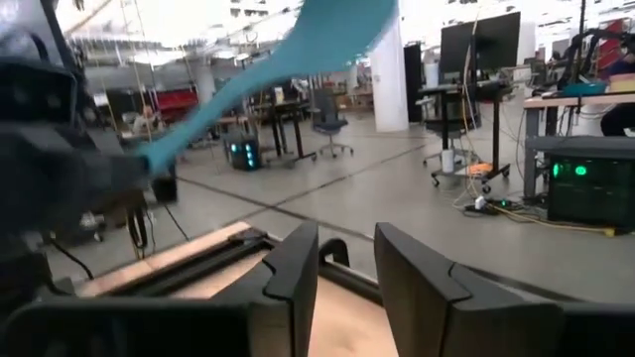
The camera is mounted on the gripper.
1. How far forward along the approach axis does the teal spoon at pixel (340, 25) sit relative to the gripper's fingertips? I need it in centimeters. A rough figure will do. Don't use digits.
three centimetres
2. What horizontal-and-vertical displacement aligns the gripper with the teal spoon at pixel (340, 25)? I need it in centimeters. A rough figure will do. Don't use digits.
zero centimetres to the left, then seven centimetres up
